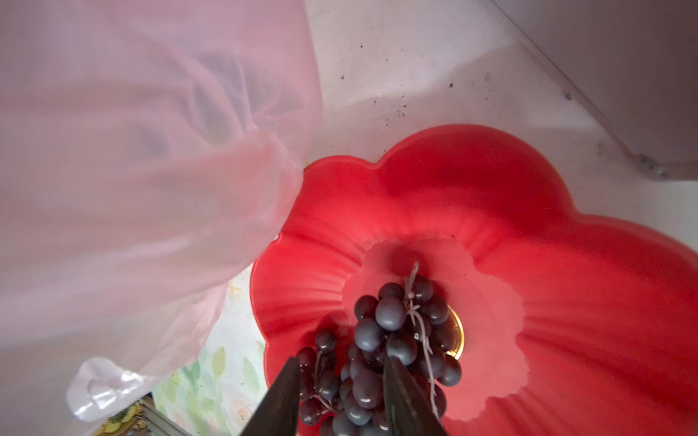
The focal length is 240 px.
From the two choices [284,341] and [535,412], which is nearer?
[535,412]

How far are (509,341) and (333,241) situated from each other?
131mm

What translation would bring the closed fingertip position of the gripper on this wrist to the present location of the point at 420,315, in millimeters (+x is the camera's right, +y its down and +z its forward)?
(47, 0, 55)

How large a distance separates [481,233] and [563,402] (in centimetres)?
9.8

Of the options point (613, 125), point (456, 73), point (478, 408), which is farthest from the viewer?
point (478, 408)

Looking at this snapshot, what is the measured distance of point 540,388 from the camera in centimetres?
14.7

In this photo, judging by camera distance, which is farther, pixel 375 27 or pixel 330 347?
pixel 330 347

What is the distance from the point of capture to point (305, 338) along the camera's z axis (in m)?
0.210

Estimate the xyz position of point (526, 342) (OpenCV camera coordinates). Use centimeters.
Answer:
(11.2, 6.6, 14.9)

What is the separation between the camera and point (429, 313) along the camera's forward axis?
15.4 cm

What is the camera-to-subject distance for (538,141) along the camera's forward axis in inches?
5.23

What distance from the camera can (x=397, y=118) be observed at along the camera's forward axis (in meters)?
0.167

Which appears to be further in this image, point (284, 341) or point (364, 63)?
point (284, 341)

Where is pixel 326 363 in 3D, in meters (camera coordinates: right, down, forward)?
(-0.013, 0.103, 0.198)

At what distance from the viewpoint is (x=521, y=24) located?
0.127 metres

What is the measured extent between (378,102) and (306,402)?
0.214 m

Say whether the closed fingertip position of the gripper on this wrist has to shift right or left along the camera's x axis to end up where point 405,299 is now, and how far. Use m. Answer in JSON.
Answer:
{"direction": "right", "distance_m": 0.039}

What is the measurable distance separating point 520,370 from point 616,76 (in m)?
0.157

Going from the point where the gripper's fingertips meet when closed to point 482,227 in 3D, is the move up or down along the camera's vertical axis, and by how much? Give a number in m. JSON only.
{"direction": "up", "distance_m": 0.051}

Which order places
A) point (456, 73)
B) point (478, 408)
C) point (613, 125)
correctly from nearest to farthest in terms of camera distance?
point (613, 125), point (456, 73), point (478, 408)

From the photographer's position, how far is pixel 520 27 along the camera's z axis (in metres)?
0.127

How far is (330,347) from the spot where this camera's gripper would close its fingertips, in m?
0.112

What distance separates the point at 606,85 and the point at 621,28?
2.2 cm

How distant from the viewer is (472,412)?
175 mm

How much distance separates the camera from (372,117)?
0.175 meters

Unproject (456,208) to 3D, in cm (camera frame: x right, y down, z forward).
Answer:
(6.8, -1.0, 14.7)

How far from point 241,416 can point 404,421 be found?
364mm
